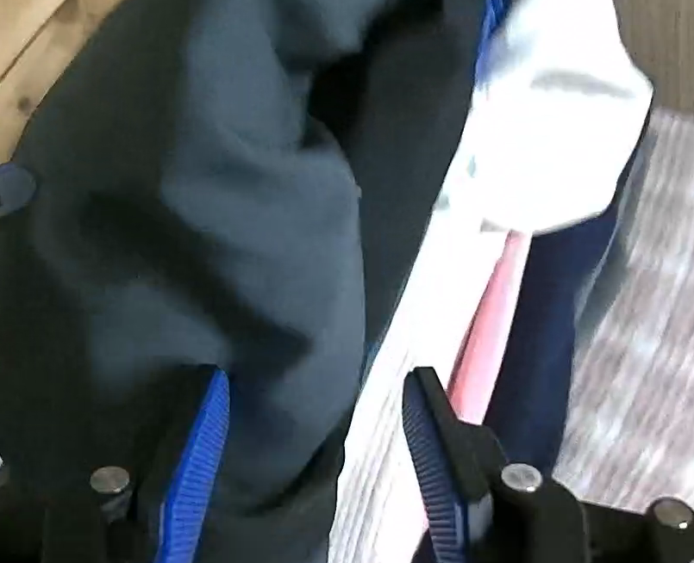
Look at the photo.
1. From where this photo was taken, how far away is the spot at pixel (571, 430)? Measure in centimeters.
20.1 cm
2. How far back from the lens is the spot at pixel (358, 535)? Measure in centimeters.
16.8 cm
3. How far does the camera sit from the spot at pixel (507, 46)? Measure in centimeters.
15.2 cm
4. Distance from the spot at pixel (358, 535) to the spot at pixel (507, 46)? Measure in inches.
6.7 in
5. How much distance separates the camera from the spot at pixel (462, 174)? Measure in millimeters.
165 mm
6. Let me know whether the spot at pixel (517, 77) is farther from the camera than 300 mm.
Nope
